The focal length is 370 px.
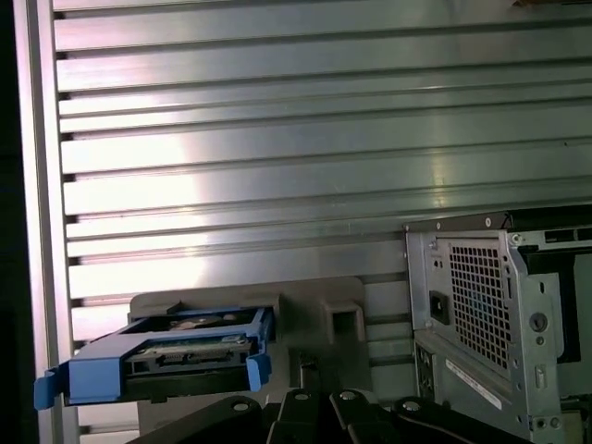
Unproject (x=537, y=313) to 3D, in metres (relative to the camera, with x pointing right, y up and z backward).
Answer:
(0.120, -0.043, -0.179)

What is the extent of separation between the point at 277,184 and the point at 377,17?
0.19 m

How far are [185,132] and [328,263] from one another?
18.6 cm

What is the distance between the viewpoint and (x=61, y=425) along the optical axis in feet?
1.12

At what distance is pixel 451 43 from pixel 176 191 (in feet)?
1.01

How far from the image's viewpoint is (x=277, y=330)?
1.005 ft

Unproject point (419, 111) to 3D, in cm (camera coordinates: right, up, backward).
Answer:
(12.1, 11.3, -35.7)

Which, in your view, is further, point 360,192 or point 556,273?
point 360,192

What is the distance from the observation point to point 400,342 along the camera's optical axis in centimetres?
34.9

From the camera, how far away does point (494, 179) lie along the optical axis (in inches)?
14.07

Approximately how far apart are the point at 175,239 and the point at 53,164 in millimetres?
138

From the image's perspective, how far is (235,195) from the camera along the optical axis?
1.149 feet

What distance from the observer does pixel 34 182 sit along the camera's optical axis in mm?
345

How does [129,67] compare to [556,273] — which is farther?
[129,67]

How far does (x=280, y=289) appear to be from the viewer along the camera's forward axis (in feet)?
1.13

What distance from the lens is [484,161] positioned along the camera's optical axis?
1.174 feet

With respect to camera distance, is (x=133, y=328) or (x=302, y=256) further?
(x=302, y=256)

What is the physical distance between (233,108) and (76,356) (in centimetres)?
24.8

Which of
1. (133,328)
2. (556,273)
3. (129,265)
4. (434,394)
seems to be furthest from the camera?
(129,265)

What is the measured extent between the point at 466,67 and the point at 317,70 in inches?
5.85

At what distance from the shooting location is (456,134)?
1.173 feet

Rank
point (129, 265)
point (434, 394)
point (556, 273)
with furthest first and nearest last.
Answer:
point (129, 265), point (434, 394), point (556, 273)

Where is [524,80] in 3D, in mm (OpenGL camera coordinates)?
(227, 146, -361)
